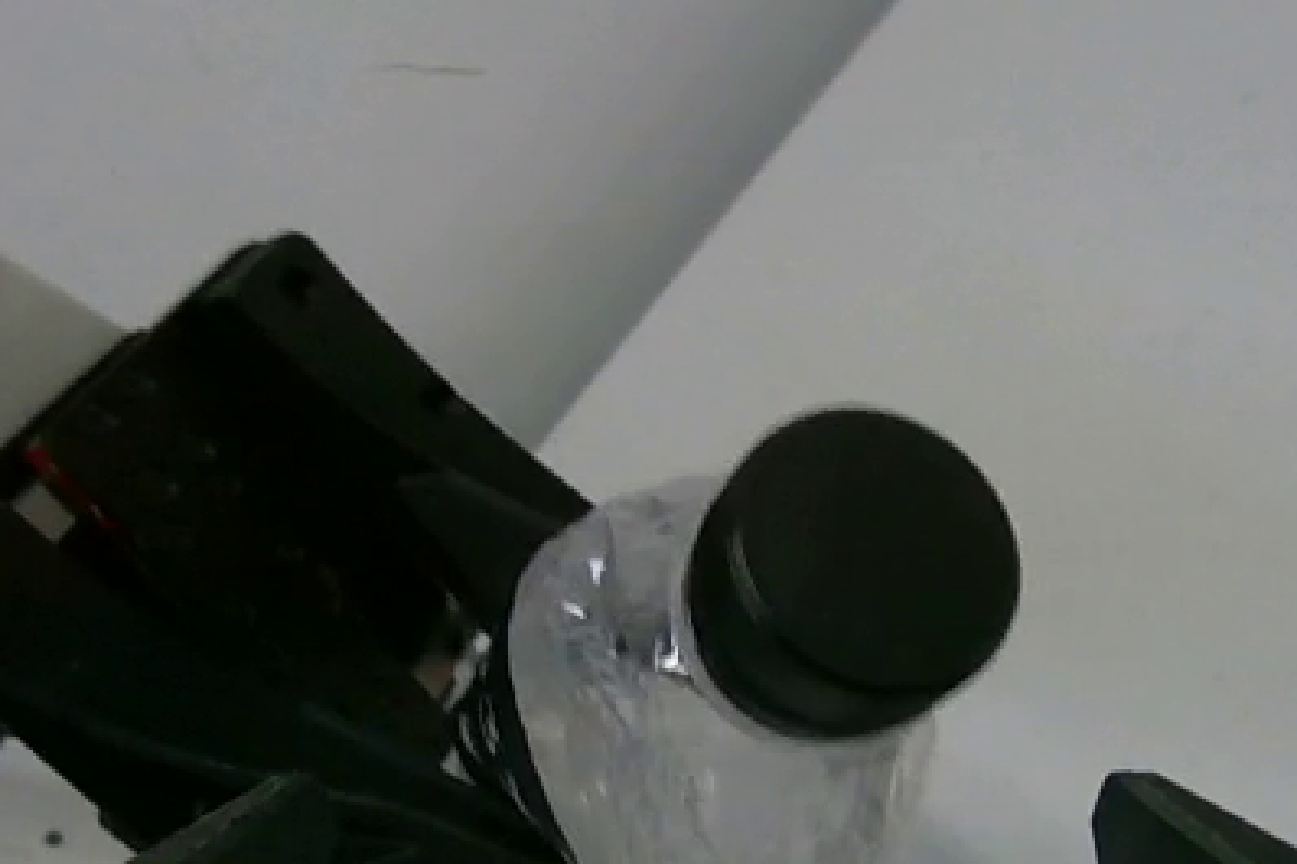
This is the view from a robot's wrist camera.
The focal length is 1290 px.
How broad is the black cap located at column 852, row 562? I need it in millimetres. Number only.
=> 34
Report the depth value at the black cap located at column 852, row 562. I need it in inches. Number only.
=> 4.9
